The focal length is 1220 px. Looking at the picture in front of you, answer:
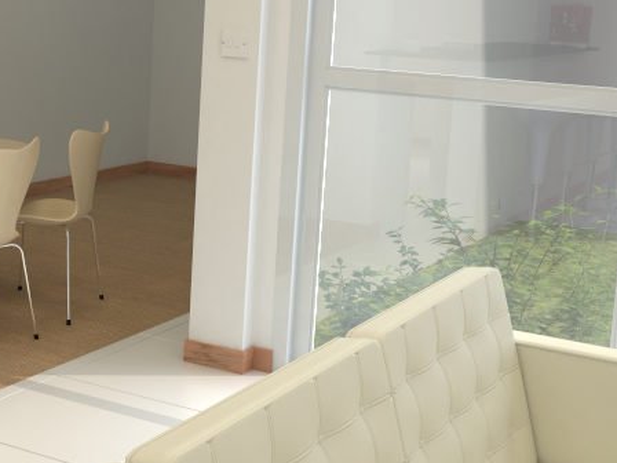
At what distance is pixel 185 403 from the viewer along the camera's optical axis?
4646 mm

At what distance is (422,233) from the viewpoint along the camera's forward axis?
4.79 metres

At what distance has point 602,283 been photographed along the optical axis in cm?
454

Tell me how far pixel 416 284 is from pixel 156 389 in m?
1.09

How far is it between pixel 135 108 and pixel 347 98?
5187 mm

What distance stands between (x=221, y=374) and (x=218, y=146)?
931 millimetres

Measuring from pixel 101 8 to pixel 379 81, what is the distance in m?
4.86

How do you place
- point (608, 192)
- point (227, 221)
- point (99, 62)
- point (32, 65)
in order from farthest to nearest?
point (99, 62) > point (32, 65) > point (227, 221) > point (608, 192)

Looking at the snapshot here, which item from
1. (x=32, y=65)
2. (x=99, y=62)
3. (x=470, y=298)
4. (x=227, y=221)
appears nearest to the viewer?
(x=470, y=298)

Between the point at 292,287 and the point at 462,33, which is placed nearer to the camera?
the point at 462,33

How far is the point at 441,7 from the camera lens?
4.62 m

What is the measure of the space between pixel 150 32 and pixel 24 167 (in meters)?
4.98

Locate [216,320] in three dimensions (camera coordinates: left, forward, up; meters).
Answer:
(0.38, 5.06, -0.37)

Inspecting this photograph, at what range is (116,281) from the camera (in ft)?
21.0

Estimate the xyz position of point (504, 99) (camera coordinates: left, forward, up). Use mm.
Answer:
(-711, 4568, 484)

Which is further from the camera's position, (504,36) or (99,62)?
(99,62)

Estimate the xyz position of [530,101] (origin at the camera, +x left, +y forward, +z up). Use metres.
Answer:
(-0.80, 4.53, 0.47)

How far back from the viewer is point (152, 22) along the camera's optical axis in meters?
9.80

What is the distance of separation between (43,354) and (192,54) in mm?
5021

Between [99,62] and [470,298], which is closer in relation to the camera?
[470,298]

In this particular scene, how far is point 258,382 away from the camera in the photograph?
2081 millimetres

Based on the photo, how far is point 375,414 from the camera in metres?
2.32

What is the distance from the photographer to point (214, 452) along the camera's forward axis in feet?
5.90
